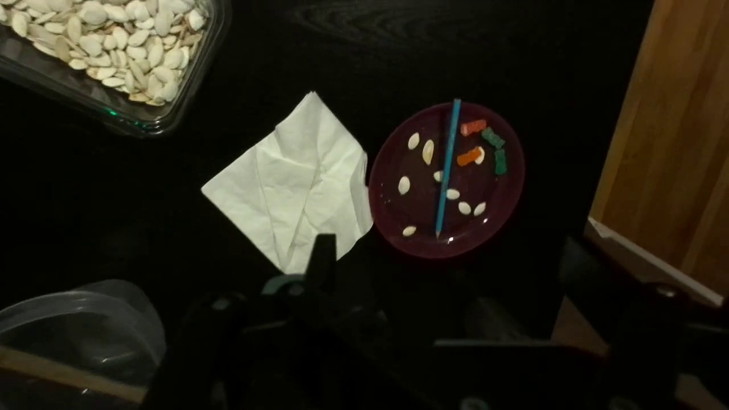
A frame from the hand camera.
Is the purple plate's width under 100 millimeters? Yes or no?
No
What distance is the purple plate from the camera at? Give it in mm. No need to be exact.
Approximately 496 millimeters
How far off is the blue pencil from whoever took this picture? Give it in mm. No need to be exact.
Approximately 450 millimeters
